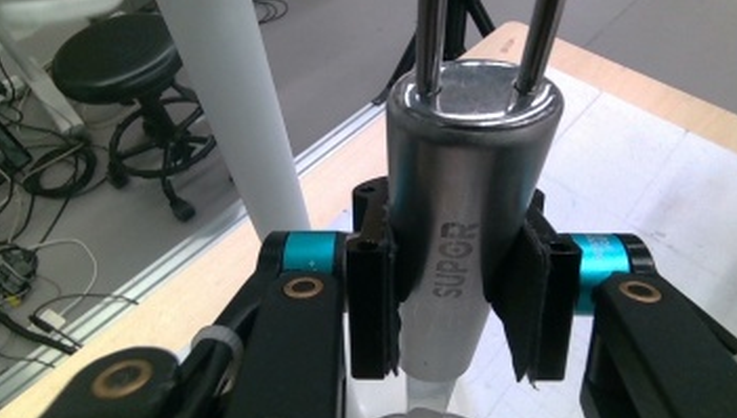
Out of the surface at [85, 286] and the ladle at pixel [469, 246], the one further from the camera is the surface at [85, 286].
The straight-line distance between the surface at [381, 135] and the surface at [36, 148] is 1.43 m.
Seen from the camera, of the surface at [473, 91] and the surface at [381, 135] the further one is the surface at [381, 135].
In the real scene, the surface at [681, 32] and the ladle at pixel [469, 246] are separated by 2.12 m, point to point.
